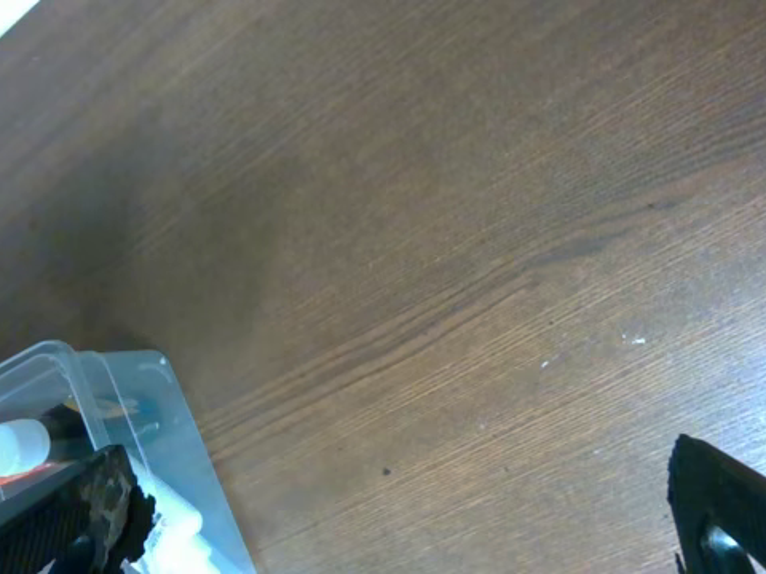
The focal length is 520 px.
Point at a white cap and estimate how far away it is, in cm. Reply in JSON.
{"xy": [15, 440], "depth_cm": 29.1}
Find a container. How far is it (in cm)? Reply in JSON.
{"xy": [118, 385], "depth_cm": 33.3}
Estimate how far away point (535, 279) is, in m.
0.327
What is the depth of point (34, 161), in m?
0.440
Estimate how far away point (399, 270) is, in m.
0.351
